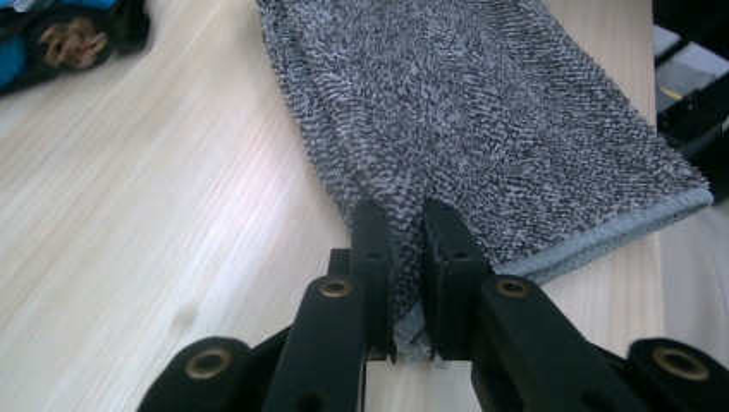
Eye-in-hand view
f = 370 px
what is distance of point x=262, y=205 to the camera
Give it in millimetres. 124
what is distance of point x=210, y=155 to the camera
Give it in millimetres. 127
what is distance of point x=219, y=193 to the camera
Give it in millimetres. 123
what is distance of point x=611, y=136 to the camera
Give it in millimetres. 145
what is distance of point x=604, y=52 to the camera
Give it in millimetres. 198
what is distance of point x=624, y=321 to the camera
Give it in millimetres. 137
